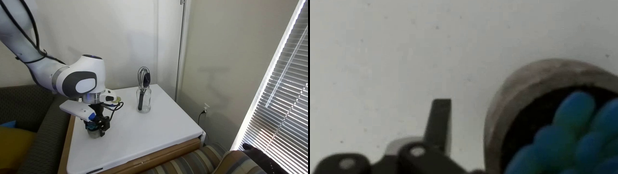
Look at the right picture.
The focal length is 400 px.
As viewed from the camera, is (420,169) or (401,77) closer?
(420,169)

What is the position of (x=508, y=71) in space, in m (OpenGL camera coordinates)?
(0.021, 0.007, -0.183)

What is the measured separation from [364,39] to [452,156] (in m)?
0.07

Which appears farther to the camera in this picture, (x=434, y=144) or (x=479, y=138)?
(x=479, y=138)

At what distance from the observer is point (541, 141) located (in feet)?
0.46

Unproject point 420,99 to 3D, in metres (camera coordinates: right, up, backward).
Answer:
(-0.020, -0.006, -0.186)

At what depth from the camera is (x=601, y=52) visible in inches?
7.10

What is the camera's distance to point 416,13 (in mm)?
177

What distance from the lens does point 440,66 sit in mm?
183

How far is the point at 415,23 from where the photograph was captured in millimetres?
178

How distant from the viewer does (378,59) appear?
0.18m

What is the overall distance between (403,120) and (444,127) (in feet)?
0.19

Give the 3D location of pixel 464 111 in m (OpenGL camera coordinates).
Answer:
(0.000, -0.011, -0.188)

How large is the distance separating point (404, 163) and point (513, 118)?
0.207ft

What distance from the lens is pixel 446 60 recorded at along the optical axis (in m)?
0.18

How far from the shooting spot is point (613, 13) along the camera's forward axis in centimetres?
17.6

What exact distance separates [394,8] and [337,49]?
0.03m

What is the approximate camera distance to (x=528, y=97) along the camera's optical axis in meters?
0.16

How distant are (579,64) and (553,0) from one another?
3.1cm

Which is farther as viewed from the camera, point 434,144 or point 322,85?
point 322,85

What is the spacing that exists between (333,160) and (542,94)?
0.285 ft
